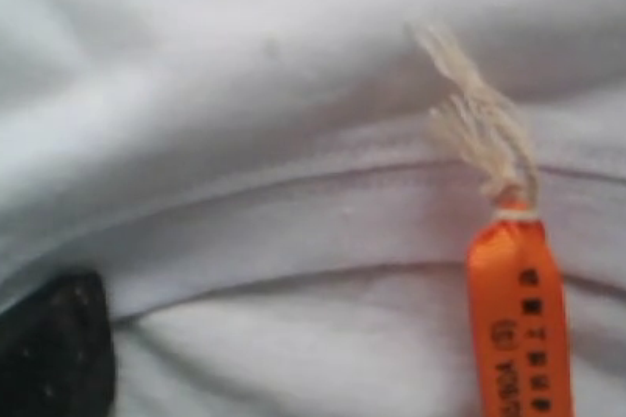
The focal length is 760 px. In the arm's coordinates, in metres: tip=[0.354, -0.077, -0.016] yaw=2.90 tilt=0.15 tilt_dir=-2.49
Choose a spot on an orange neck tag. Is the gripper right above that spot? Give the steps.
Orange neck tag: pixel (522, 346)
Going straight down, the gripper lands at: (405, 307)
Error right in the image ≈ 0.016 m
Error up in the image ≈ 0.001 m
Image right, in the arm's axes = (cos(yaw), sin(yaw)) = (cos(2.90), sin(2.90)) = (-0.971, 0.239)
Image up, in the arm's axes = (-sin(yaw), cos(yaw)) = (-0.239, -0.971)
Move = error right × image right + error up × image up = 0.016 × (-0.971, 0.239) + 0.001 × (-0.239, -0.971) = (-0.016, 0.003) m
Goal = tip + move = (0.354, -0.077) + (-0.016, 0.003) = (0.338, -0.074) m
Distance to move = √((-0.016)² + 0.003²) = 0.016 m
Lined up (within 0.02 m)? 0.016 < 0.02, so yes
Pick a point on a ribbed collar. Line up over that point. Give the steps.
Ribbed collar: pixel (295, 249)
Going straight down, the gripper lands at: (405, 307)
Error right in the image ≈ -0.017 m
Error up in the image ≈ 0.011 m
Image right, in the arm's axes = (cos(yaw), sin(yaw)) = (cos(2.90), sin(2.90)) = (-0.971, 0.239)
Image up, in the arm's axes = (-sin(yaw), cos(yaw)) = (-0.239, -0.971)
Move = error right × image right + error up × image up = -0.017 × (-0.971, 0.239) + 0.011 × (-0.239, -0.971) = (0.014, -0.015) m
Goal = tip + move = (0.354, -0.077) + (0.014, -0.015) = (0.368, -0.092) m
Distance to move = √(0.014² + (-0.015)²) = 0.021 m
Lined up before moving (within 0.02 m)? 0.021 ≥ 0.02, so no
